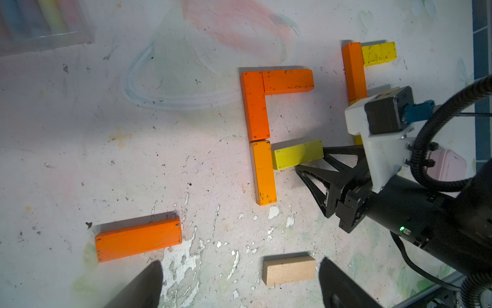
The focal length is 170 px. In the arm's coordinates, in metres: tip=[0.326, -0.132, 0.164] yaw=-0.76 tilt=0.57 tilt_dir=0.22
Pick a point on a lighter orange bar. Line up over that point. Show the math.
Lighter orange bar: at (260, 148)
Going straight down, the gripper lands at: (204, 204)
Offset right in the picture ≈ 0.078 m
Offset up in the picture ≈ 0.072 m
Picture right, in the arm's axes = (cos(yaw), sin(yaw)) = (cos(-0.76), sin(-0.76)) = (0.725, -0.689)
Picture up, in the arm's axes = (-sin(yaw), cos(yaw)) = (0.689, 0.725)
Move = offset right · picture right + offset up · picture up = 0.078 · (0.725, -0.689) + 0.072 · (0.689, 0.725) = (0.106, -0.002) m
Goal = tip + move = (0.326, -0.132) + (0.106, -0.002) = (0.432, -0.134) m
Length of the move = √(0.106² + (-0.002)²) = 0.106 m
Lined up before the move (within 0.02 m)? 0.106 ≥ 0.02, so no
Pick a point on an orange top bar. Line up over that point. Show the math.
Orange top bar: at (252, 78)
Going straight down, the gripper lands at: (204, 204)
Offset right in the picture ≈ 0.064 m
Offset up in the picture ≈ 0.162 m
Picture right, in the arm's axes = (cos(yaw), sin(yaw)) = (cos(-0.76), sin(-0.76)) = (0.725, -0.689)
Picture up, in the arm's axes = (-sin(yaw), cos(yaw)) = (0.689, 0.725)
Move = offset right · picture right + offset up · picture up = 0.064 · (0.725, -0.689) + 0.162 · (0.689, 0.725) = (0.158, 0.073) m
Goal = tip + move = (0.326, -0.132) + (0.158, 0.073) = (0.484, -0.059) m
Length of the move = √(0.158² + 0.073²) = 0.174 m
Lined up before the move (within 0.02 m)? 0.174 ≥ 0.02, so no
